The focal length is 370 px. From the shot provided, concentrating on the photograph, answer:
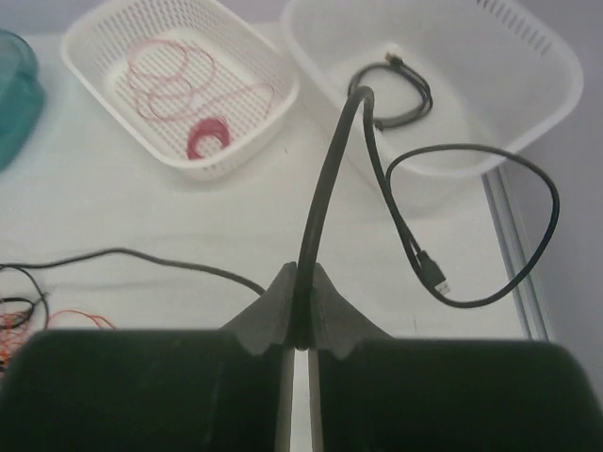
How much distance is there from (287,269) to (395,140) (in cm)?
49.1

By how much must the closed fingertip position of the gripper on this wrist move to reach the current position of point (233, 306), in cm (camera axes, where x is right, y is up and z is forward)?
(-9.0, -8.2, 33.2)

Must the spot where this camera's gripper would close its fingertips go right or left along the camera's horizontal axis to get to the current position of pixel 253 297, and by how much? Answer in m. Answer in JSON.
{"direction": "left", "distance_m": 0.063}

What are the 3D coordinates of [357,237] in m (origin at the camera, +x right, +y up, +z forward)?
(0.077, -0.010, 0.514)

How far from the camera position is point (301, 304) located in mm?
116

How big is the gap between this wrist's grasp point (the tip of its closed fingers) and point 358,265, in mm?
360

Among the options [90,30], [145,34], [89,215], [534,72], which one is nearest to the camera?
[534,72]

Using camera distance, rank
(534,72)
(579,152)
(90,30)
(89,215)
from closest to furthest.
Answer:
(579,152) → (534,72) → (89,215) → (90,30)

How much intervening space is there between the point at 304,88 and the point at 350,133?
0.366 feet

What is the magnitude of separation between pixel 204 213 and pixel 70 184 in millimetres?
217

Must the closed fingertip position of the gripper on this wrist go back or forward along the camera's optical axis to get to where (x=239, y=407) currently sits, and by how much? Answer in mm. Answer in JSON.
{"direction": "back", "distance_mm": 103}

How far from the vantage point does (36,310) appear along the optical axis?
1.581 ft

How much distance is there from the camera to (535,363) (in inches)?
1.28

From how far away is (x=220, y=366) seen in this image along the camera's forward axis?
37 millimetres

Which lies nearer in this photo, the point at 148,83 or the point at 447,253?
the point at 447,253

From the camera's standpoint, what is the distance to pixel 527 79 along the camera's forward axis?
489 millimetres

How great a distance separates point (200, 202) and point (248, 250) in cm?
10.4

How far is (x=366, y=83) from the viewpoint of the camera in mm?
616

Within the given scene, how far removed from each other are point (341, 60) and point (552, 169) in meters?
0.365

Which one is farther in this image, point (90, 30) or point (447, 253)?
point (90, 30)

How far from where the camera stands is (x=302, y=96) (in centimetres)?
55.2

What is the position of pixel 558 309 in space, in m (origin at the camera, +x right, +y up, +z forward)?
(0.334, -0.103, 0.476)

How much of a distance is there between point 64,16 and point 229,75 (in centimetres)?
32.0

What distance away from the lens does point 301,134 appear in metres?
0.579

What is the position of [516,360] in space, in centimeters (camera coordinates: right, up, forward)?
(1.9, -1.2, 3.3)

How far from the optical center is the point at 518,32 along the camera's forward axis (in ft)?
1.572

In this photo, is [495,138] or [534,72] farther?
[495,138]
